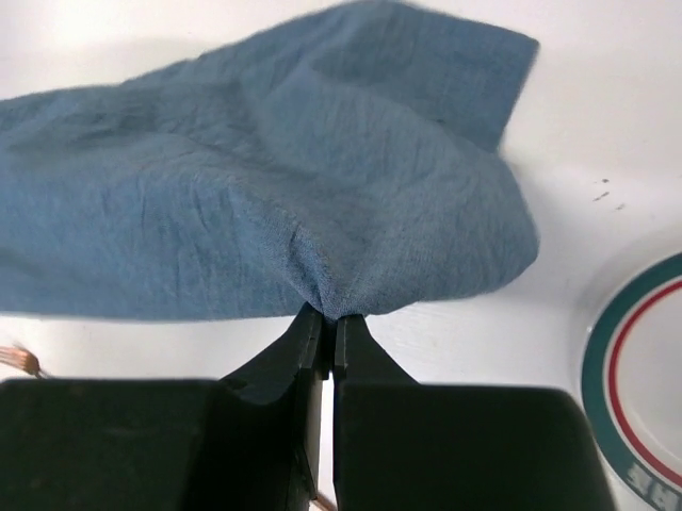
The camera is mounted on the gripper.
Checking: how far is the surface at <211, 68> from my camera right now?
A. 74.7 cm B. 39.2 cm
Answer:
B
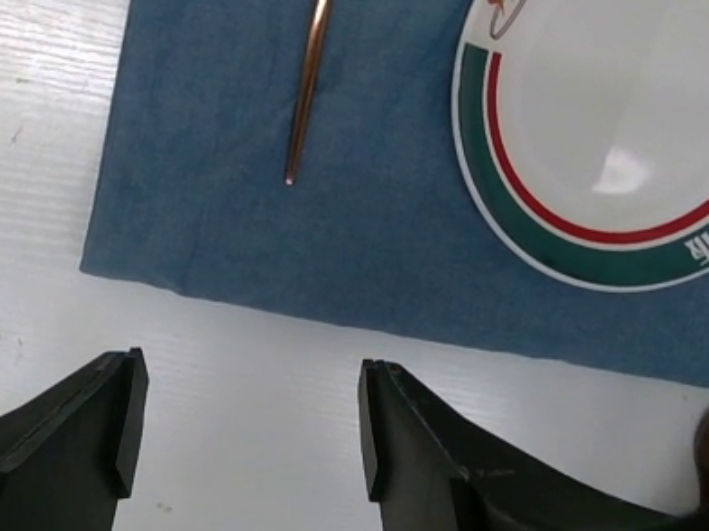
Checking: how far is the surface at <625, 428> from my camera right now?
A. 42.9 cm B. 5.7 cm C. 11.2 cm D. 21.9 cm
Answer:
A
